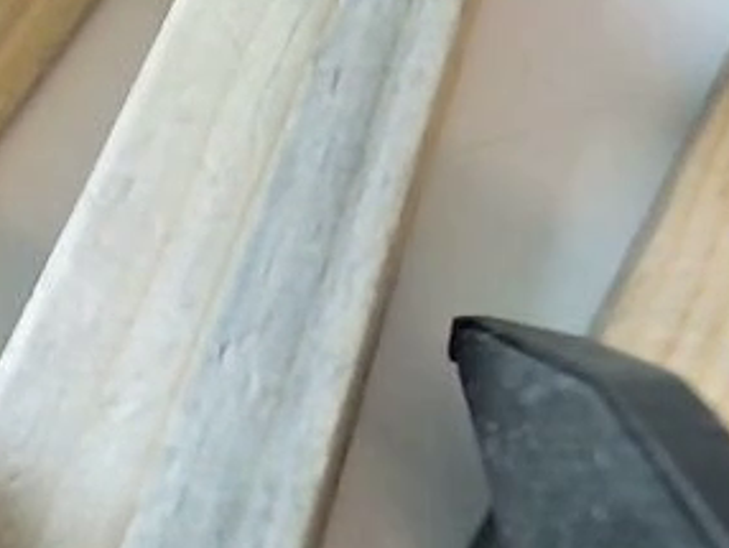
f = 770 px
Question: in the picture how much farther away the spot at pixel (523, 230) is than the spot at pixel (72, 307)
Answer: Approximately 3.6 cm

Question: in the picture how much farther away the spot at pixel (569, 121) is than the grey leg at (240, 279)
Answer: Approximately 4.2 cm

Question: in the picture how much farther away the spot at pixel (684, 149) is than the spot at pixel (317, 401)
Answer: Approximately 3.9 cm

